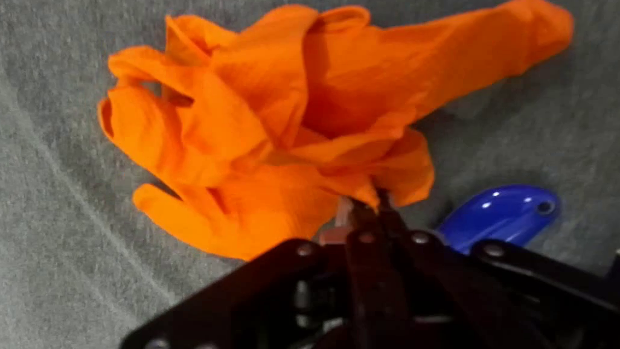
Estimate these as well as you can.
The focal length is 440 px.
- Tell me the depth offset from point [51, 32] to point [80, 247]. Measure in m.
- 0.051 m
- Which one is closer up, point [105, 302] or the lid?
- I don't see any lid in this image.
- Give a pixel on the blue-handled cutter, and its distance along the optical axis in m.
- [498, 212], 0.179 m
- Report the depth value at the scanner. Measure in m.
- I can't see the scanner here.
